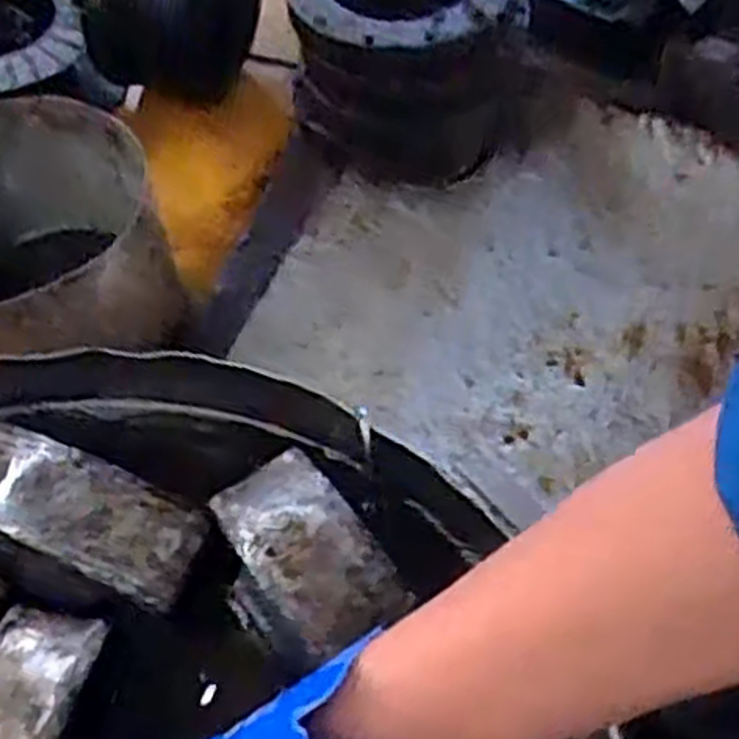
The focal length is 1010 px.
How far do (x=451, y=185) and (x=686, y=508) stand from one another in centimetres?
100.7

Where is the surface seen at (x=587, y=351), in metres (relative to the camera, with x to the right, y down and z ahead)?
(0.246, -0.016, 1.150)

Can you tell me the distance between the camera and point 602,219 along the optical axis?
1282 mm

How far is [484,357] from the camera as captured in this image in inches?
44.21

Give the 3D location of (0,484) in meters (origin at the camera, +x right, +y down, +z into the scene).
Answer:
(-0.204, 0.065, 0.554)

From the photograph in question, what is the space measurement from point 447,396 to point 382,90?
399 millimetres

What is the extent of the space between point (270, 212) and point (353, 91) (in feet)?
0.626

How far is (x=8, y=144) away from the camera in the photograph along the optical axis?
110.8 cm

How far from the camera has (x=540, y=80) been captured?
1.384 m

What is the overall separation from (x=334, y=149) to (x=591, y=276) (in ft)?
1.132

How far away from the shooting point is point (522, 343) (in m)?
1.145

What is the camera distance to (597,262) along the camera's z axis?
1233mm

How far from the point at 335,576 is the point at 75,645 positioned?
14.1 centimetres

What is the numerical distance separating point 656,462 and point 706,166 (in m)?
1.084

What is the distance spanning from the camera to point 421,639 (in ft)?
1.154

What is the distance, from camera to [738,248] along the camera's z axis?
1273 mm

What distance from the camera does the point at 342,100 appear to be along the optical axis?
127.0cm

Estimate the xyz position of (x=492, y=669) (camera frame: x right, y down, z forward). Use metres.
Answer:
(0.044, 0.107, 0.345)
